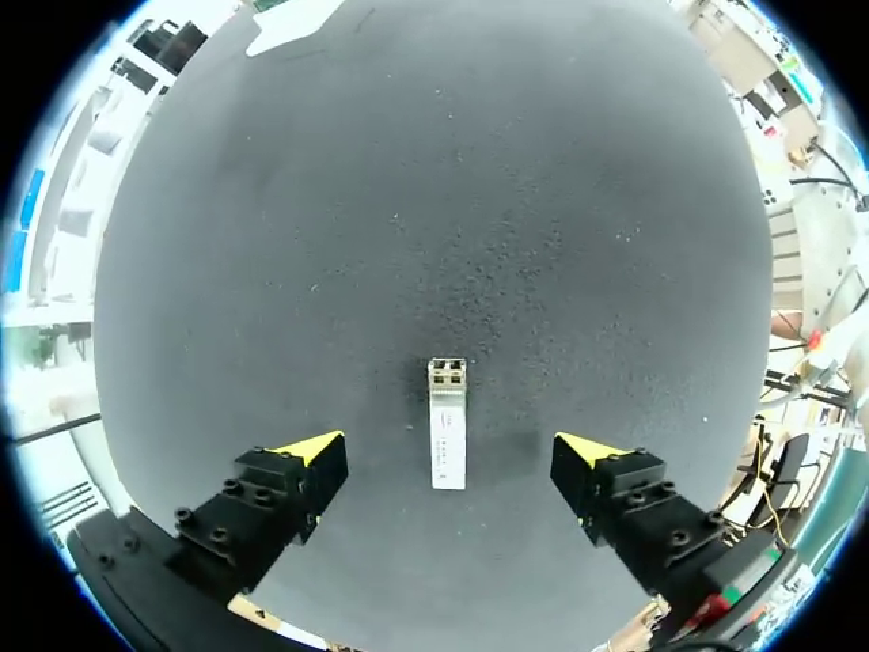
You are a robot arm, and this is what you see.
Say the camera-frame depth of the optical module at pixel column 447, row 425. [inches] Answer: 4.1 inches.
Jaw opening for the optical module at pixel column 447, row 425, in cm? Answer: 1.3 centimetres
